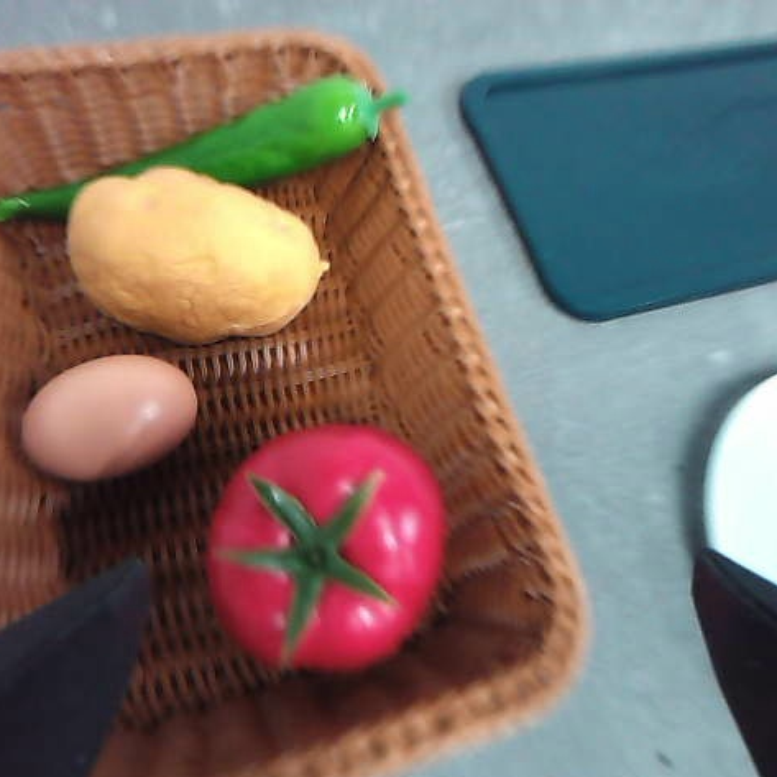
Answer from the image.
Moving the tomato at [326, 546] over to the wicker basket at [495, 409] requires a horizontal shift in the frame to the right.
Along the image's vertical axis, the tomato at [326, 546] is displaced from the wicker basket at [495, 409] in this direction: down.
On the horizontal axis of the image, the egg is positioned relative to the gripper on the left.
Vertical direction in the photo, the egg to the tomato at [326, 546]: down.
